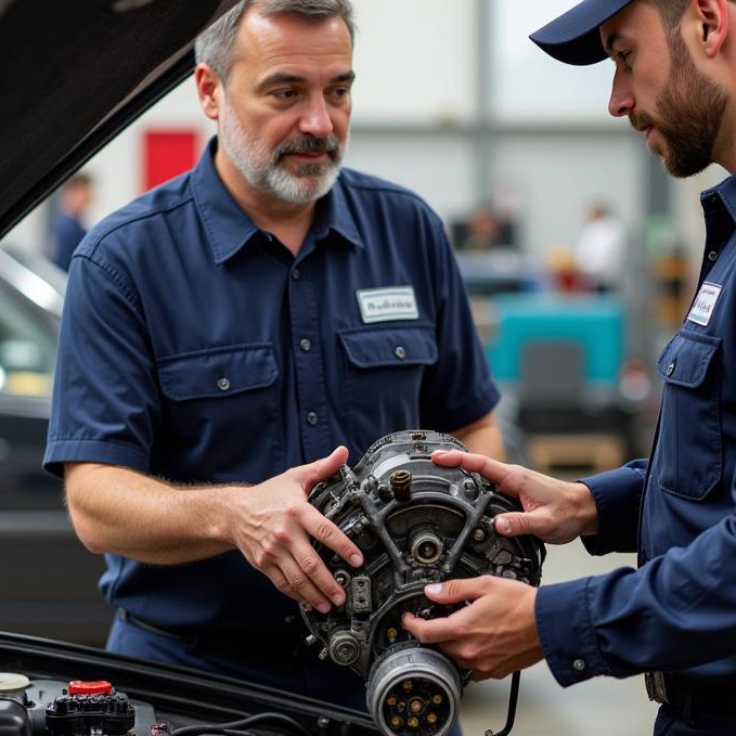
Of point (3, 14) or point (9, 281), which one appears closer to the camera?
point (3, 14)

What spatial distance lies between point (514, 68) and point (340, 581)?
597 inches

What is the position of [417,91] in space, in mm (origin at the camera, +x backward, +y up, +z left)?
(-16459, 3029, -547)

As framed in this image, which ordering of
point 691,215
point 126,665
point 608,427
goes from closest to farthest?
1. point 126,665
2. point 608,427
3. point 691,215

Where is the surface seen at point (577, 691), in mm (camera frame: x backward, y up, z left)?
(-5790, -1254, -812)

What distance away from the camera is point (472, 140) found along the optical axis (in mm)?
16455

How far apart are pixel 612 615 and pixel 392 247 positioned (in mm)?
1095

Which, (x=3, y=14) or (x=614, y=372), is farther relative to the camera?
(x=614, y=372)

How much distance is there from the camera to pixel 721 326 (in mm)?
1678

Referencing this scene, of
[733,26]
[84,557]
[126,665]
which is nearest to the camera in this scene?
[733,26]

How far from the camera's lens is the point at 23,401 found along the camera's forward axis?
4934mm

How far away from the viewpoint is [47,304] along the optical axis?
519cm

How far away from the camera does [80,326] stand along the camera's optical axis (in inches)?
91.8

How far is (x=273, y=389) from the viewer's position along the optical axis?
2.37 metres

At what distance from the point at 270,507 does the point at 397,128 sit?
14.8 metres

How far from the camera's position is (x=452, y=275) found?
2.62m

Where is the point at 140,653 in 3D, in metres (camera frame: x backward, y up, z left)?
(-2.38, -0.45, 0.36)

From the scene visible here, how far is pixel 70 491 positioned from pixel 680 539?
100 centimetres

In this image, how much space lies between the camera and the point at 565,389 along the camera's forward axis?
33.9ft

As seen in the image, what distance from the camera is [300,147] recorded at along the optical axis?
2397mm

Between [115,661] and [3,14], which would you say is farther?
[115,661]

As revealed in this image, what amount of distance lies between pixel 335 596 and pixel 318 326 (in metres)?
0.74

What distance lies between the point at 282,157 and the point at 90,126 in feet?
1.67
